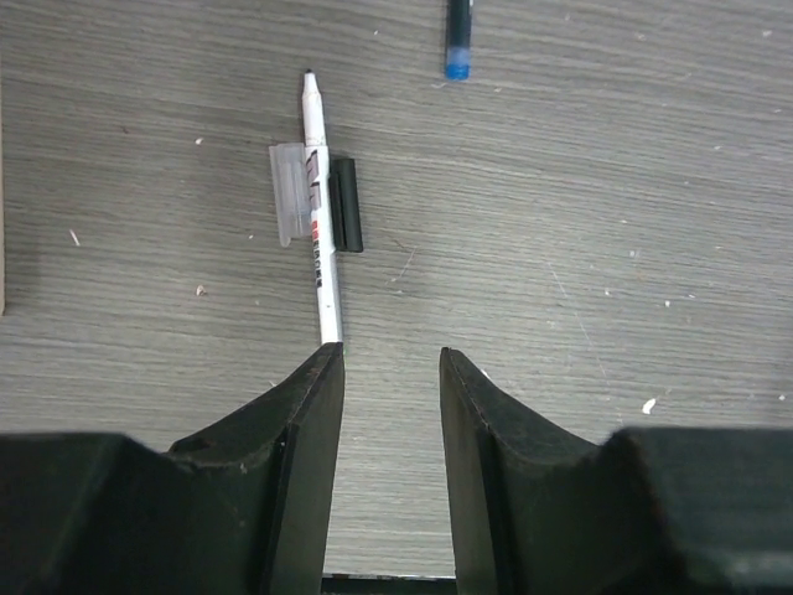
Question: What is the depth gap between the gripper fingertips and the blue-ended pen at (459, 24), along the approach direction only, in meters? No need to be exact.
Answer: Moving straight along its axis, the tool tip reaches the level of the blue-ended pen at (459, 24) after 0.13 m.

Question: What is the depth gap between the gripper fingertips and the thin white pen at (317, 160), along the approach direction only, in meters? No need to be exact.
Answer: Moving straight along its axis, the tool tip reaches the level of the thin white pen at (317, 160) after 0.09 m.

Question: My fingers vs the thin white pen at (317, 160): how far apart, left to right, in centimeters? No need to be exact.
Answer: Compared with the fingertips, the thin white pen at (317, 160) sits off to the side by 3 cm left.

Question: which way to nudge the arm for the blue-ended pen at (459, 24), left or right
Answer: The blue-ended pen at (459, 24) lies to the gripper's right.

